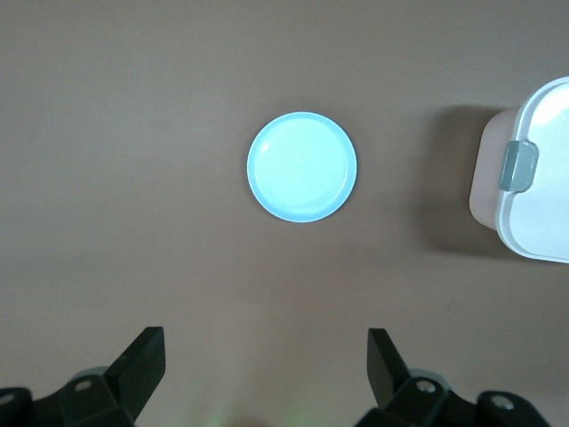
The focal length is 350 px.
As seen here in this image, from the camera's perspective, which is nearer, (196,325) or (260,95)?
(260,95)

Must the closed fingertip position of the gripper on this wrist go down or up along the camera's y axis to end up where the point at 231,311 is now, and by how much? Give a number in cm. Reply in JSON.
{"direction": "down", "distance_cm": 11.6}

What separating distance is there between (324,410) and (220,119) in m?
0.588

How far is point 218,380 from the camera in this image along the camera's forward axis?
67.2 cm

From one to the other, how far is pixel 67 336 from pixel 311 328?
1.559 feet

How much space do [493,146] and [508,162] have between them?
8.4cm

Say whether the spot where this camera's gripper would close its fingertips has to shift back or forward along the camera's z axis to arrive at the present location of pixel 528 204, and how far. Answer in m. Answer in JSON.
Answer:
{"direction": "forward", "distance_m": 0.284}

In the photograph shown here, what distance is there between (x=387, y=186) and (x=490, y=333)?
0.344m

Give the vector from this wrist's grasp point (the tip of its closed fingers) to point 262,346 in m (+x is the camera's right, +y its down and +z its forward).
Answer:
(-0.037, 0.185, 0.494)

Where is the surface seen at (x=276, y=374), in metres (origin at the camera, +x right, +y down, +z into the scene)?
(-0.020, 0.306, 0.667)

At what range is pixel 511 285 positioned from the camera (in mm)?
626

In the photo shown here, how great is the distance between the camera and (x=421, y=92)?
577 mm

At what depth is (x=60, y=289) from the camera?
64.9cm

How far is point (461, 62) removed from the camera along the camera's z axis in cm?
56.7

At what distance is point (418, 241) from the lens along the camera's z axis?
618mm

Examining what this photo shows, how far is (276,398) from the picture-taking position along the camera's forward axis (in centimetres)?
67.5

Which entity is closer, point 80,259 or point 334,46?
point 334,46

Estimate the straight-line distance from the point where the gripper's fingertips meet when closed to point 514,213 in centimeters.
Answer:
42.7

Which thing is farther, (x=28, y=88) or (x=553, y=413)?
(x=553, y=413)

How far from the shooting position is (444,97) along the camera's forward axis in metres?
0.577

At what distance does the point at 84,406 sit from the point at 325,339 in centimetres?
60.2

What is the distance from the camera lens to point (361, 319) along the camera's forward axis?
2.116 ft

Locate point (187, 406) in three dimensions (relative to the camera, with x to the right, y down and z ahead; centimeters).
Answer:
(-20.0, 37.7, 68.3)

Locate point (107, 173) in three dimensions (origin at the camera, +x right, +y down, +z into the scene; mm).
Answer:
(-321, -79, 611)

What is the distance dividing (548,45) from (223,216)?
2.006 ft
